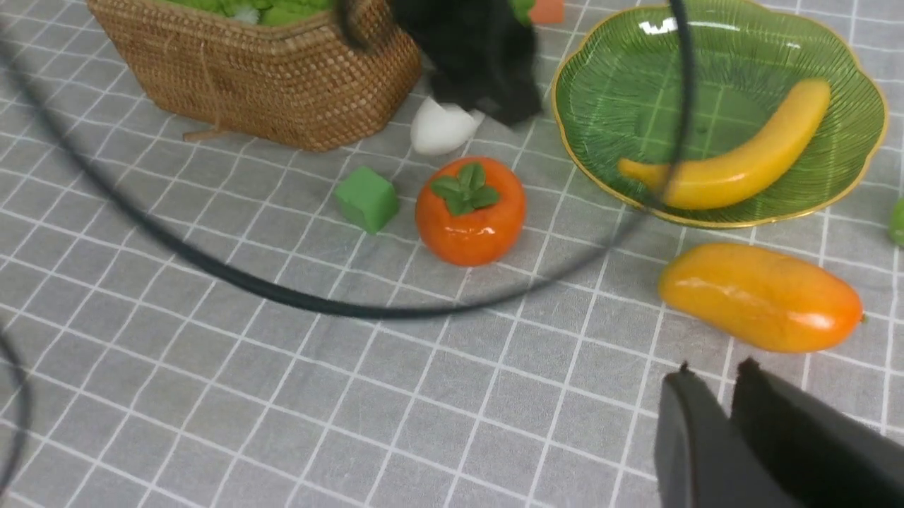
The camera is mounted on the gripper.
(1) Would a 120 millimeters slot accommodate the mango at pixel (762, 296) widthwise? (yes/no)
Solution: Yes
